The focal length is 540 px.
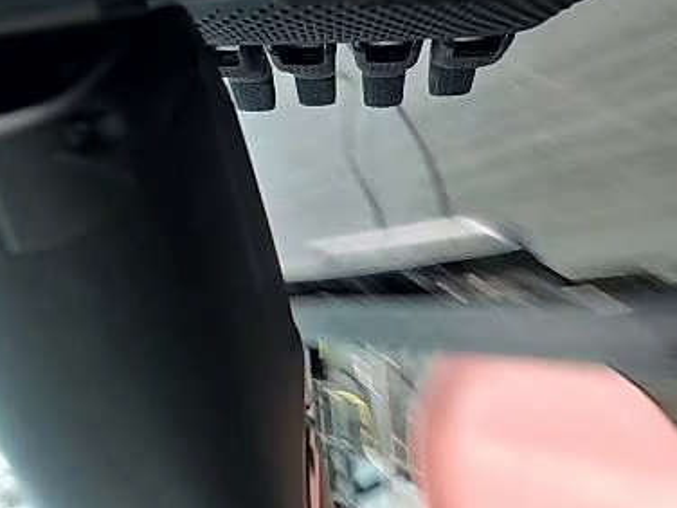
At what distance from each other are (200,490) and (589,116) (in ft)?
2.65

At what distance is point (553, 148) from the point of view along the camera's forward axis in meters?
0.80

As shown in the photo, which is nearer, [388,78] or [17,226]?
[17,226]

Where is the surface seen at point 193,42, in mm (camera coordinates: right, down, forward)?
(-16, -24, 59)

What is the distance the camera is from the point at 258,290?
0.07m

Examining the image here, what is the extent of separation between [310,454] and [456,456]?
31.5 cm

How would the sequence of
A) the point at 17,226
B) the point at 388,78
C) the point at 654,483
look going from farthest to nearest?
the point at 654,483
the point at 388,78
the point at 17,226

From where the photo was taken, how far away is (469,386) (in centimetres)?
35.2

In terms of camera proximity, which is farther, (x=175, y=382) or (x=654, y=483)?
(x=654, y=483)

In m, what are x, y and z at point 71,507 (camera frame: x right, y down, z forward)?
(-0.030, 0.028, 0.065)

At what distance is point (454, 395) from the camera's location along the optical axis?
0.36m

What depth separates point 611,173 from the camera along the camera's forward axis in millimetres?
740

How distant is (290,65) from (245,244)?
0.191 ft

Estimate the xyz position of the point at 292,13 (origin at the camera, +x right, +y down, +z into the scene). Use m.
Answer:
(-0.007, -0.034, 0.074)

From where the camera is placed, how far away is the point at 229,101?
0.07m

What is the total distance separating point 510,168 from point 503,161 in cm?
1.7

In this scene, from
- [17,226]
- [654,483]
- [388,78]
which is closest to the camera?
[17,226]

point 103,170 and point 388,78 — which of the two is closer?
point 103,170

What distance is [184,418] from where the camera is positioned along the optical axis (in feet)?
0.20

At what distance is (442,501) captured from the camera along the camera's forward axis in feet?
1.23

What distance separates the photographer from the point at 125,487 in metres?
0.06

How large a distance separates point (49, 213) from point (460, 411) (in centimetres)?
34.6
